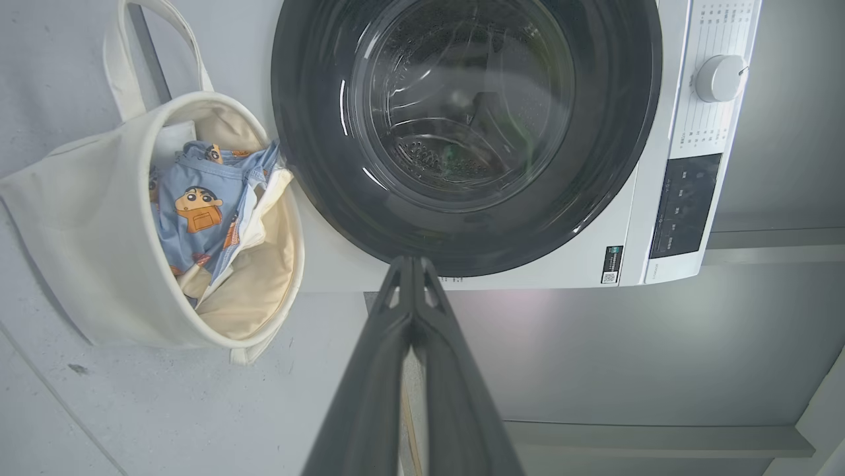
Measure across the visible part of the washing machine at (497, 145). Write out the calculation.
Real span ≈ 60.0 cm
Edges: (282, 145), (730, 145)
Apparent span = 730 - 282 = 448 px
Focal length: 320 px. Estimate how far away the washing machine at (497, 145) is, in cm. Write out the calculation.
Depth = focal length × real span / apparent span = 320 × 60.0 / 448 = 42.9 cm
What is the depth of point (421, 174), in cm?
48.7
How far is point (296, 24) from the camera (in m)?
0.382
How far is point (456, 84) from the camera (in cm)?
44.7
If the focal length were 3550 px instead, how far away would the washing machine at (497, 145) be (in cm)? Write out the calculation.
Depth = focal length × real span / apparent span = 3550 × 60.0 / 448 = 475.4 cm
